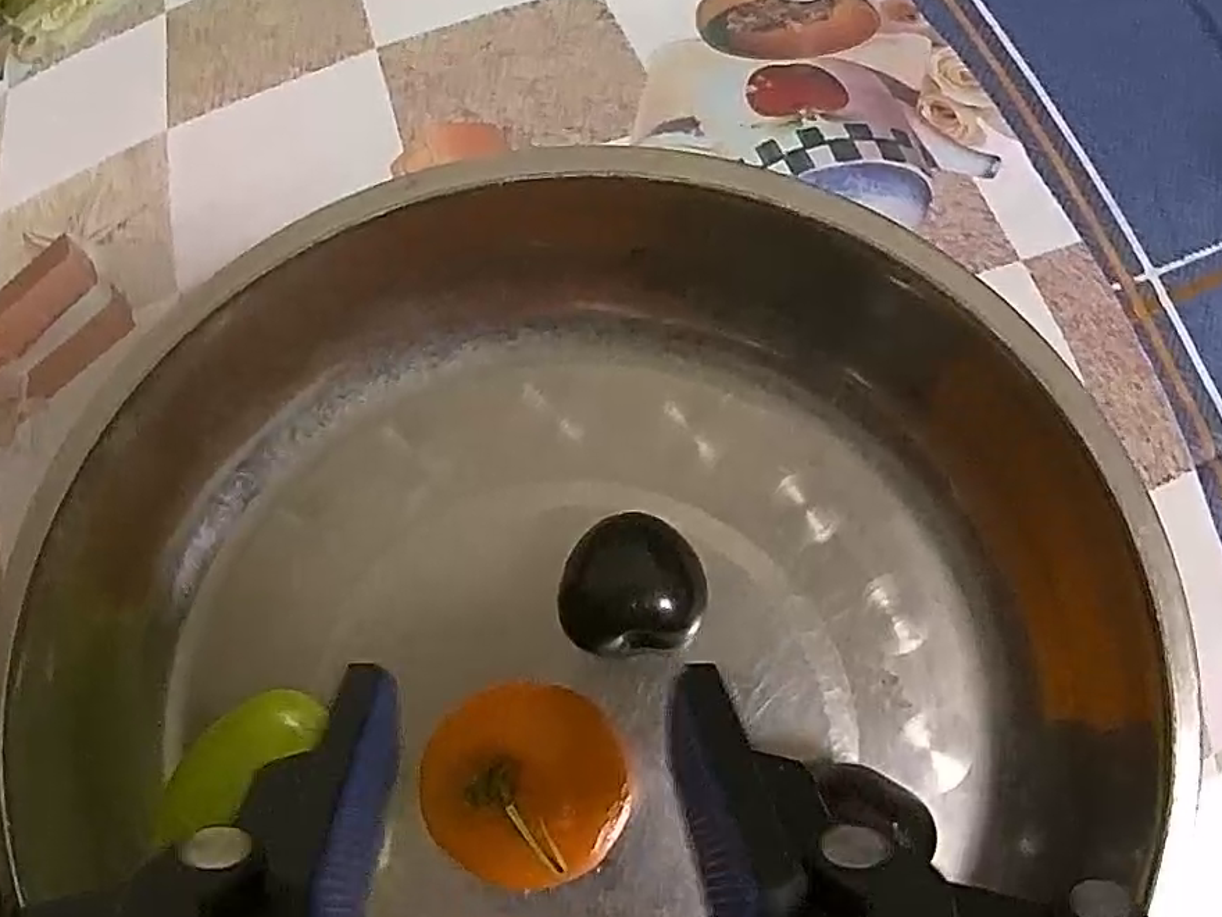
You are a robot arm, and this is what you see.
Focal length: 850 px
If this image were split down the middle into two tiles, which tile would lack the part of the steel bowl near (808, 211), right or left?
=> Left.
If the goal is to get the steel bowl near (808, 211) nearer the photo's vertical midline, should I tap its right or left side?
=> Right.
